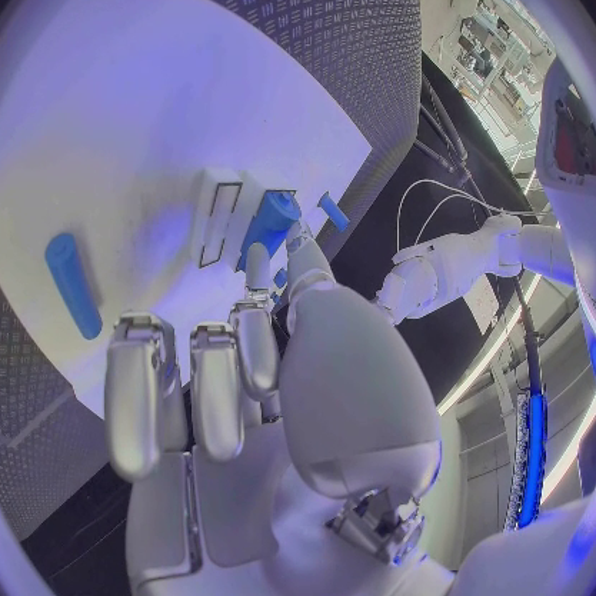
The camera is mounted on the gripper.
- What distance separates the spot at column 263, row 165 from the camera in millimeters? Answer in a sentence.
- The camera is 124 mm from the spot at column 263, row 165.
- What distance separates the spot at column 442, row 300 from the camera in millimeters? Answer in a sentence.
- The camera is 319 mm from the spot at column 442, row 300.
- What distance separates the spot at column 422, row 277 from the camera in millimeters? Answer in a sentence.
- The camera is 303 mm from the spot at column 422, row 277.
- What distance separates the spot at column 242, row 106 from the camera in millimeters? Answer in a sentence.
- The camera is 80 mm from the spot at column 242, row 106.
